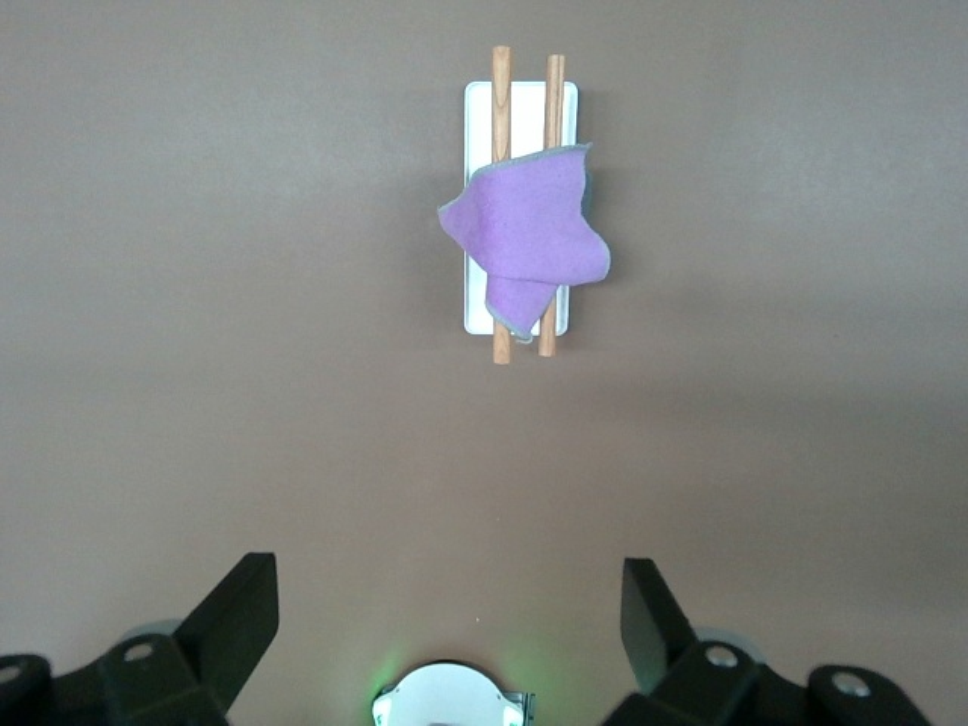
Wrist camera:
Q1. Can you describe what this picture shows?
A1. A purple cloth is draped over two wooden sticks lying across a white rectangular object on a plain greyish-brown surface, with black gripper fingers and a rounded white object at the bottom edge.

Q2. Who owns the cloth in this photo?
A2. I can't tell who owns it from the photo.

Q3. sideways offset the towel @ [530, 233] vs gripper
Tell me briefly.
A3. 4.2 cm to the right, more or less.

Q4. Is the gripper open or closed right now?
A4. It's open.

